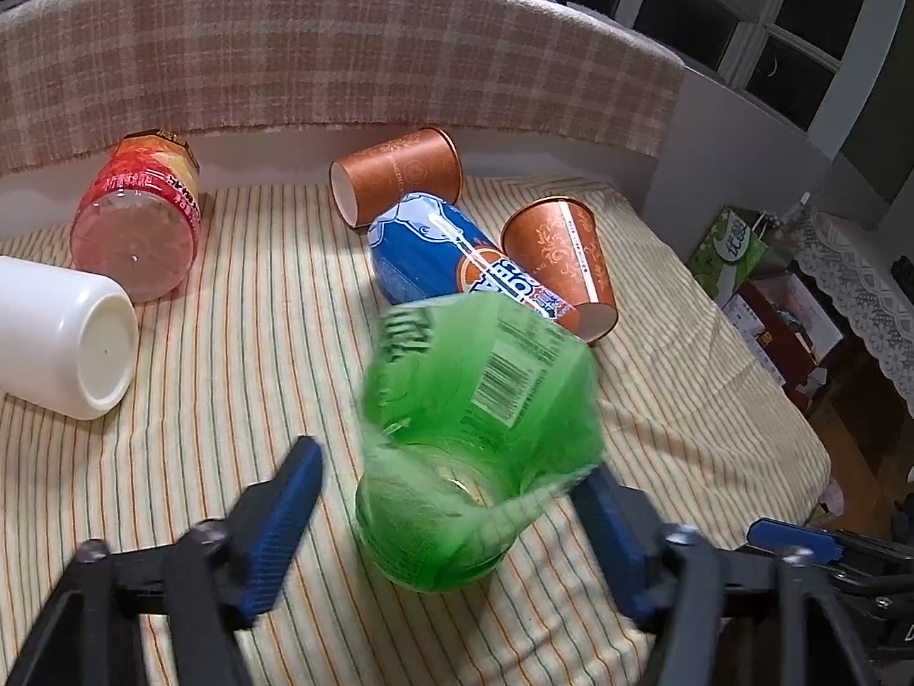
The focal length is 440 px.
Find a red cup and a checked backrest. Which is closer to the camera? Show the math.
Red cup: at (404, 176), depth: about 29.9 cm
Checked backrest: at (299, 49), depth: about 25.3 cm
Depths: 25.3 < 29.9
Answer: checked backrest
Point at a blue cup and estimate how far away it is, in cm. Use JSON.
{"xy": [447, 255], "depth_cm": 23.0}
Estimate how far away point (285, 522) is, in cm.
8.3
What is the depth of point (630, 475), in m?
0.230
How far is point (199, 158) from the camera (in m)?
0.285
